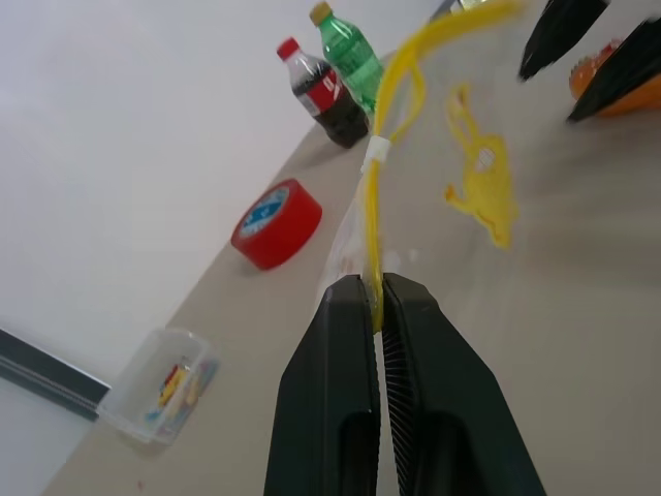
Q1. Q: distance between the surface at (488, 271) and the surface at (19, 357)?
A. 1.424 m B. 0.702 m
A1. B

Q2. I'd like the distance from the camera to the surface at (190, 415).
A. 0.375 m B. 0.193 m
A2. A

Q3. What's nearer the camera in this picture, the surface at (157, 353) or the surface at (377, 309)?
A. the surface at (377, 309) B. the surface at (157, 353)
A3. A

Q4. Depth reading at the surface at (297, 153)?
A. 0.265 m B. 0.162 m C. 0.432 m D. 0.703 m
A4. D

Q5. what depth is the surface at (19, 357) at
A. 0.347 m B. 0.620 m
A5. B

